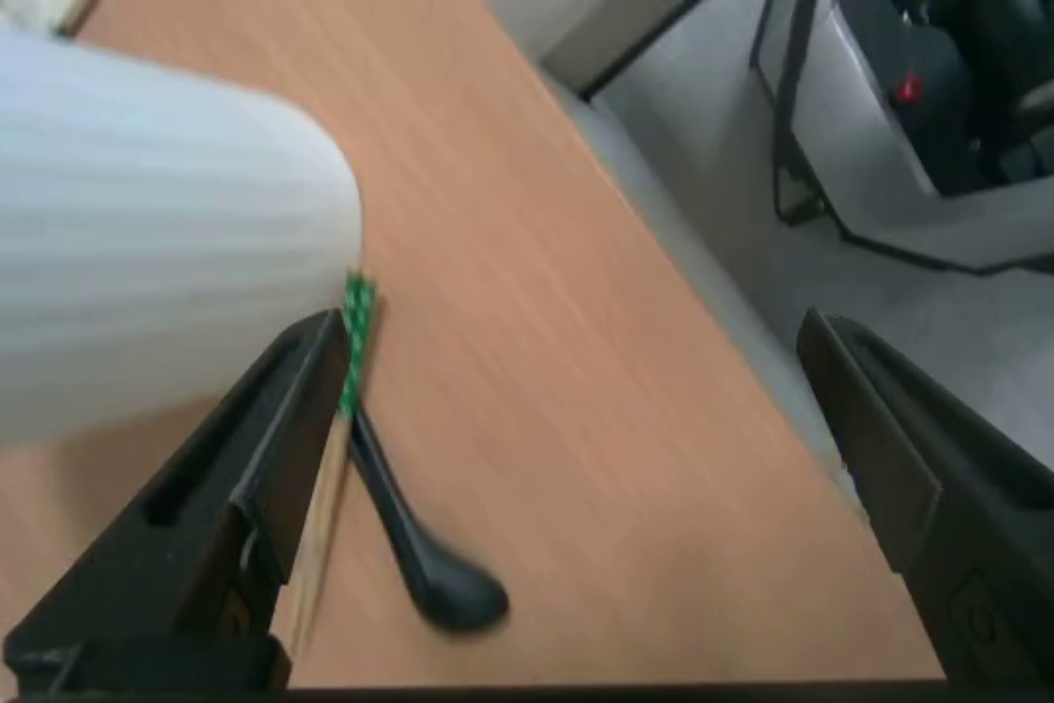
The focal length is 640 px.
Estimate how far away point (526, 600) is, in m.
0.26
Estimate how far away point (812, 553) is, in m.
0.21
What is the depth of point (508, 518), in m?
0.26
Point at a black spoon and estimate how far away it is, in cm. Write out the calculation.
Location: (418, 563)
Opposite edges: (350, 455), (485, 630)
Size in pixels = sqrt((485 - 350)^2 + (630 - 455)^2) = 221 px
Real size: about 9.4 cm
Distance from the camera = focal length * real size / size in pixels = 640 * 9.4 / 221 = 27.2 cm
